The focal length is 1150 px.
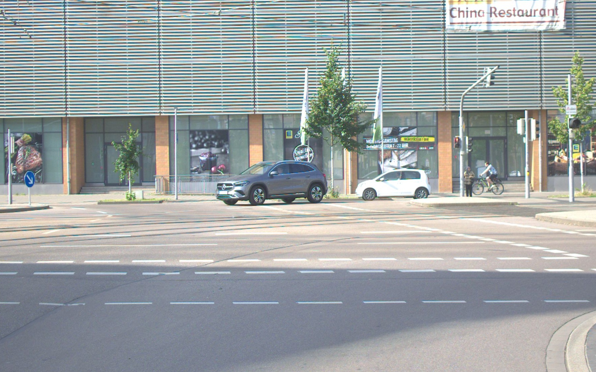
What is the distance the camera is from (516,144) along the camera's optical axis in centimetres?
6688

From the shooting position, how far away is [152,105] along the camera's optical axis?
213 feet

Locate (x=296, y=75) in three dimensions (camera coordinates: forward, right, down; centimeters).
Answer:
(6465, -7, -622)

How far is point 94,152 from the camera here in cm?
6782

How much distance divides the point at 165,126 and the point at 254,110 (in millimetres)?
6313

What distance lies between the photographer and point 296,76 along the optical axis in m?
64.7

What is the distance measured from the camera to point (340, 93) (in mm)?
55966

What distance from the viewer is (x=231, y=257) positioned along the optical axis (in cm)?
1756

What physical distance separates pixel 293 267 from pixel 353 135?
41136mm

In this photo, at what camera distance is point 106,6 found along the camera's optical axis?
65.3 meters

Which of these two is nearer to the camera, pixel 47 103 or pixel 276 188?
pixel 276 188

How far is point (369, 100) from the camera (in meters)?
64.6

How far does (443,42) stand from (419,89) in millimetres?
2917

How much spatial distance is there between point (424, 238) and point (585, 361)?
488 inches

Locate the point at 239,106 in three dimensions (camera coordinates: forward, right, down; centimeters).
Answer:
(6485, -331, -446)

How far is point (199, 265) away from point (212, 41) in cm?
4954

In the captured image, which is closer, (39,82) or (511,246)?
(511,246)

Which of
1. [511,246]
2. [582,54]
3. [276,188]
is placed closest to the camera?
[511,246]

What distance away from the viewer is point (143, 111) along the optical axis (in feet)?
213

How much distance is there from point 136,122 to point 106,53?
4.78m

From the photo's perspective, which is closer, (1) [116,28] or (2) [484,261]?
(2) [484,261]

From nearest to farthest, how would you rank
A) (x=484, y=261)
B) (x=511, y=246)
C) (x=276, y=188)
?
(x=484, y=261) < (x=511, y=246) < (x=276, y=188)

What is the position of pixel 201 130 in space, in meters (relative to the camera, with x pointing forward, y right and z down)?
(65.56, -5.49, -3.18)
